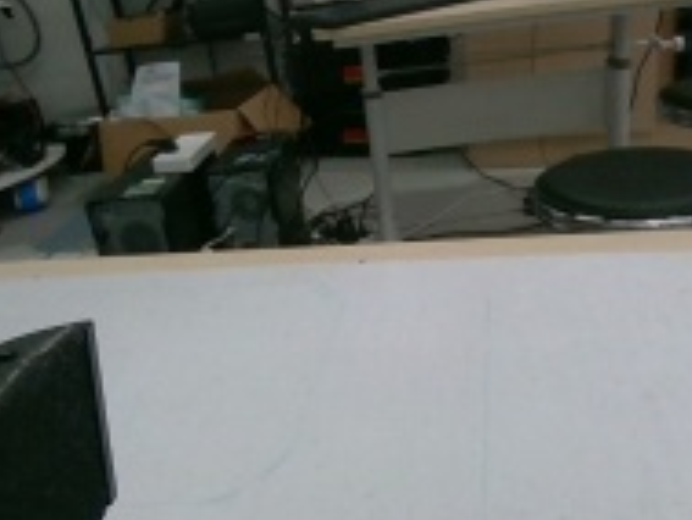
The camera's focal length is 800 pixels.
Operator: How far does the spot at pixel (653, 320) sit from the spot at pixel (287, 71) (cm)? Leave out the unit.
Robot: 277.0
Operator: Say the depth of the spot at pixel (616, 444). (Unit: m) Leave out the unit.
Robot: 0.270
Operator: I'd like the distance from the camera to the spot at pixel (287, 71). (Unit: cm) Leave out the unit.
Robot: 300.2
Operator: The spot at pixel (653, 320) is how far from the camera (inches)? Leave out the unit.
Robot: 13.7
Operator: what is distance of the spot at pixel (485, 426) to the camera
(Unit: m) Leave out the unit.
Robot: 0.291
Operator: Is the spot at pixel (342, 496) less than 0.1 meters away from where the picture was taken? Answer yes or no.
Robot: No
